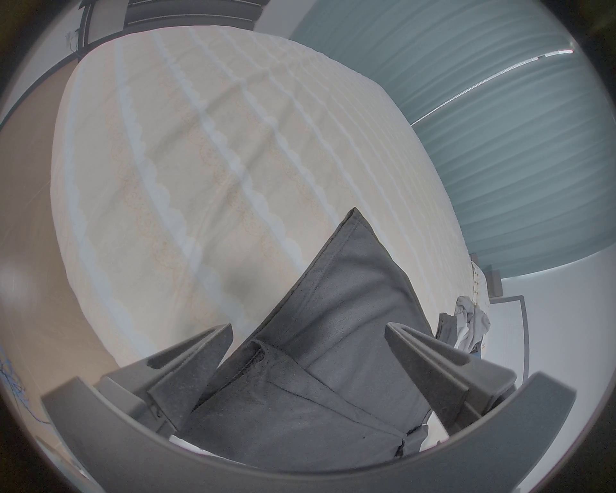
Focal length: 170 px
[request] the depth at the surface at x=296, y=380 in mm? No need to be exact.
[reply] 122 mm
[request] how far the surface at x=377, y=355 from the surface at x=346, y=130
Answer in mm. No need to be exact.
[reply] 381 mm
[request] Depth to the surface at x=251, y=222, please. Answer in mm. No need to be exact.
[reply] 146 mm
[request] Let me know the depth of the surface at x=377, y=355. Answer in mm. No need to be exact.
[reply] 183 mm
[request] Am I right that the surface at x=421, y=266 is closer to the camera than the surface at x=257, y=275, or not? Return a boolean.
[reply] false
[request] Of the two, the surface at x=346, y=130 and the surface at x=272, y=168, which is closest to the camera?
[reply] the surface at x=272, y=168
